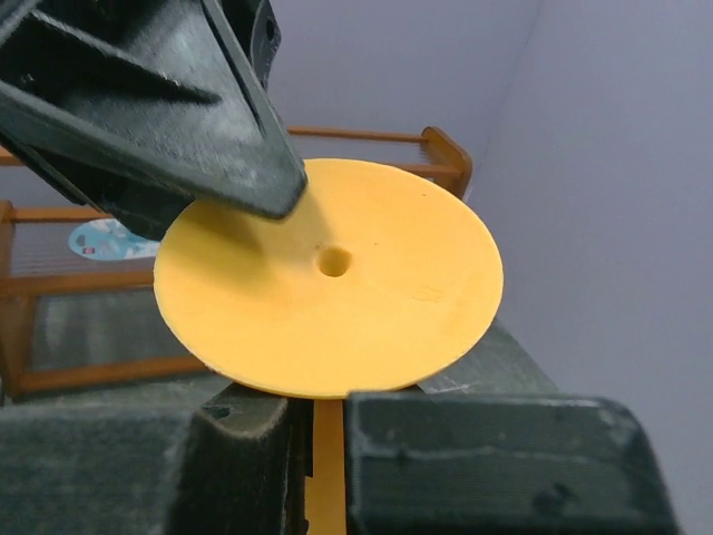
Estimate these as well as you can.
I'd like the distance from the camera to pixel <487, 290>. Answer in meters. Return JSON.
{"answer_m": 0.10}
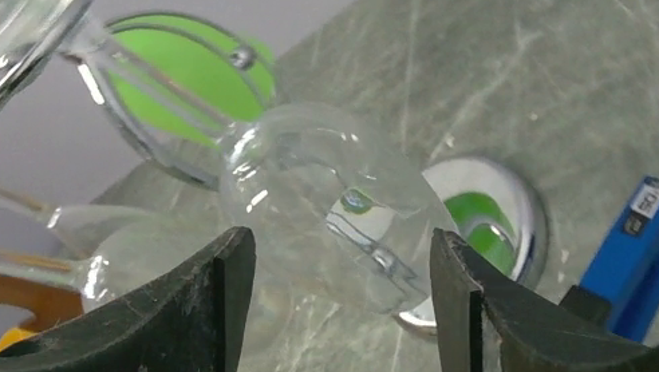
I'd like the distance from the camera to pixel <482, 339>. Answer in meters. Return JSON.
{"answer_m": 0.09}
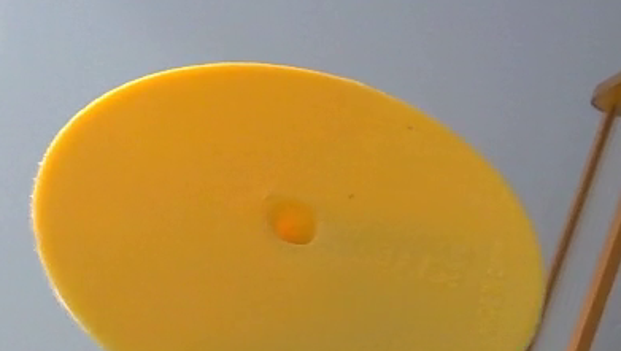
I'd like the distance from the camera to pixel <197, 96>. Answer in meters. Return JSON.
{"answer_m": 0.11}
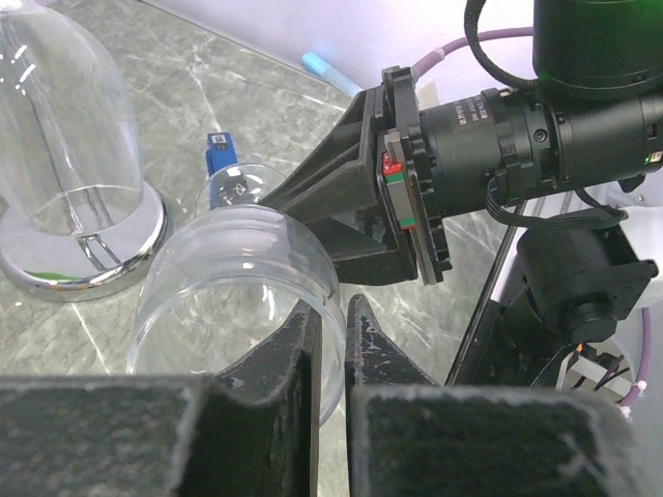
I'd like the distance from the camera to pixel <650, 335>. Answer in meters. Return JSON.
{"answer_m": 0.42}
